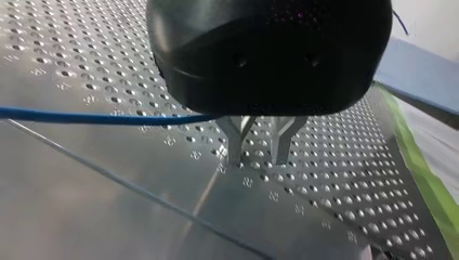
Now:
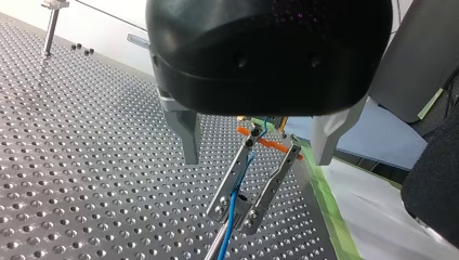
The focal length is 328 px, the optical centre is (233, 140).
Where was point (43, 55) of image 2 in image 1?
out of view
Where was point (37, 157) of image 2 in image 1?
[123, 21]
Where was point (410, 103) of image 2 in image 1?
out of view
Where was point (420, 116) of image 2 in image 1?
out of view
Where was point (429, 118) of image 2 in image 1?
out of view
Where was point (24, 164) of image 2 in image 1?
[111, 22]
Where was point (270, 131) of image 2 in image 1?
hidden
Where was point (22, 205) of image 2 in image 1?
[108, 43]
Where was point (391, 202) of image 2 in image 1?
out of view
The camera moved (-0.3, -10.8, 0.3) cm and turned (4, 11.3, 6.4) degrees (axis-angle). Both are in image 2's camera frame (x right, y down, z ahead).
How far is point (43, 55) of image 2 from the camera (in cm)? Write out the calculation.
Same point in image 1: out of view, so can't triangulate
Depth ≈ 61.5 cm
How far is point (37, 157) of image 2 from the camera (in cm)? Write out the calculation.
Same point in image 1: (123, 21)
Lens distortion: small
Corrected for the turn = (123, 21) rotated by (-4, -11.3, -6.4) degrees = (36, 54)
Parallax in y = 54 − 157 = -103 px
Pixels from centre = 54 − 140 = -86 px
Depth = (focal length × move down − pixels from centre × move ahead) ÷ parallax = (328 × (-10.8) − (-86) × 0.3) ÷ (-103) = (-3542.4 − (-25.8)) ÷ (-103) = -3516.6 ÷ (-103) = 34.1 cm
